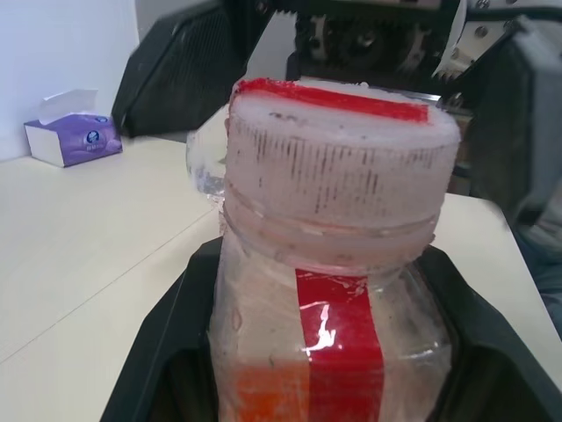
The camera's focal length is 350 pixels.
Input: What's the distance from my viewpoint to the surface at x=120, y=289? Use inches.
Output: 12.3 inches.
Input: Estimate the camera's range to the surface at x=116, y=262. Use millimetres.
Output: 348 millimetres.
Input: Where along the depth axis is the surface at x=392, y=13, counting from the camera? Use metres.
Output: 0.104 metres.
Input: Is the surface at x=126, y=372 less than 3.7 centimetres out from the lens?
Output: Nope.
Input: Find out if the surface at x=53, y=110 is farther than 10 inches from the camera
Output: Yep.
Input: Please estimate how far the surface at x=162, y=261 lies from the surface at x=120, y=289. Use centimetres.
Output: 5.3 centimetres.
